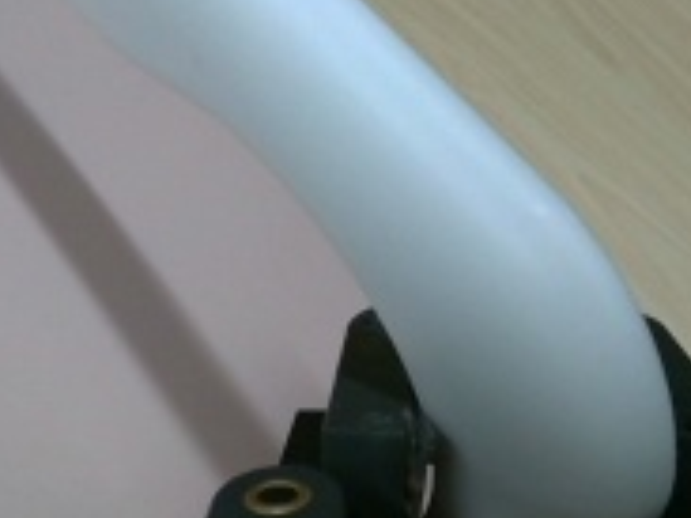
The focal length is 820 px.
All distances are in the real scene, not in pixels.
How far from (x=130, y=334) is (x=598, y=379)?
9.6cm

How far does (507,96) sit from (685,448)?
1.083 ft

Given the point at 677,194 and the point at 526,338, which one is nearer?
the point at 526,338

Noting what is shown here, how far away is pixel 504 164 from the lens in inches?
2.89

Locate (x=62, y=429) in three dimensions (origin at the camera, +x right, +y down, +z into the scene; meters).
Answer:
(-0.043, 0.026, 0.129)

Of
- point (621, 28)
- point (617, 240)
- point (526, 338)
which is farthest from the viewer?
point (621, 28)

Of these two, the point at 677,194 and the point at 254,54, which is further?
the point at 677,194

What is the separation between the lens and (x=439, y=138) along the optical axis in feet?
0.237

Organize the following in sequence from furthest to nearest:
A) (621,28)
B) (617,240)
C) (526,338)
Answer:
1. (621,28)
2. (617,240)
3. (526,338)

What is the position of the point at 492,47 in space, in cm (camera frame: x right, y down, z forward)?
(7.2, -10.2, 40.0)

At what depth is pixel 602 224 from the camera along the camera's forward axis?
0.350 meters

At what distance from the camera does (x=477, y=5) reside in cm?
41.3

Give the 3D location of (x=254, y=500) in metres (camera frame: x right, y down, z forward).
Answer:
(-0.008, 0.021, 0.071)

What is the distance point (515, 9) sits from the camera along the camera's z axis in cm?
41.0

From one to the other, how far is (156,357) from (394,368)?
0.222 ft

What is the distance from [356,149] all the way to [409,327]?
1.7 centimetres

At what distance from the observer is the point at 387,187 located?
0.072 meters

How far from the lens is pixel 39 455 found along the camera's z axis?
0.411 ft

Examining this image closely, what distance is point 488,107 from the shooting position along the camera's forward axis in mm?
383

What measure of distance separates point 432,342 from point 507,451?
1.2cm

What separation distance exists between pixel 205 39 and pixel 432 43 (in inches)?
13.49

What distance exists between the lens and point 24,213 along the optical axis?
16.1 centimetres
